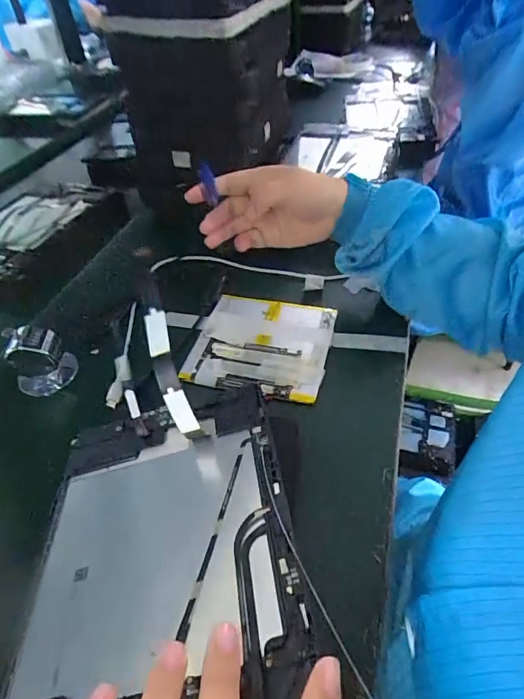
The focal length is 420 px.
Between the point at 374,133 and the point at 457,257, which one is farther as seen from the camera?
the point at 374,133

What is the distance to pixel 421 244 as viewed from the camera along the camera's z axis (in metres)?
0.37

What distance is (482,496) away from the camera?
8.20 inches

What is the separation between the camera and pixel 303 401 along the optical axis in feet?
1.19

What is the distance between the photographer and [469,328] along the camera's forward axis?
0.40m

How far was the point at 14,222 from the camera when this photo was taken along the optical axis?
1.878 ft

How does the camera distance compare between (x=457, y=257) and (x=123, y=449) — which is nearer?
(x=123, y=449)

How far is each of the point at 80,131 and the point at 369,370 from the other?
102.2 cm

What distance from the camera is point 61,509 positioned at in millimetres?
273

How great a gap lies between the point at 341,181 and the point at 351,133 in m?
0.33

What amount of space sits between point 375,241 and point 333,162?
0.800ft

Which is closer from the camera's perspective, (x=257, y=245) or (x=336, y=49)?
(x=257, y=245)

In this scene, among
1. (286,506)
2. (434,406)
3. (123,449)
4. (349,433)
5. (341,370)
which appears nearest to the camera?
(286,506)

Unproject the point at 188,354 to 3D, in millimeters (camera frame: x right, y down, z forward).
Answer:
(-74, 5, 422)

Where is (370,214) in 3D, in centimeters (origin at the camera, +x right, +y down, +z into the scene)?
(9.7, -12.0, 37.4)

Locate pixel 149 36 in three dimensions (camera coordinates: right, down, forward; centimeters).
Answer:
(-12.9, -35.8, 48.3)

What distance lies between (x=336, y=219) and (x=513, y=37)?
34.5cm

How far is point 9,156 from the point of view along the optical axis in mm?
1142

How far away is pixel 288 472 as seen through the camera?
0.30 metres

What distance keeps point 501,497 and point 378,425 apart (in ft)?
0.46

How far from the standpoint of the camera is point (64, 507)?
0.27m

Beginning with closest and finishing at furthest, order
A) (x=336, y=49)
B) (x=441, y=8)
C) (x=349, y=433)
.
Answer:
(x=349, y=433) → (x=441, y=8) → (x=336, y=49)
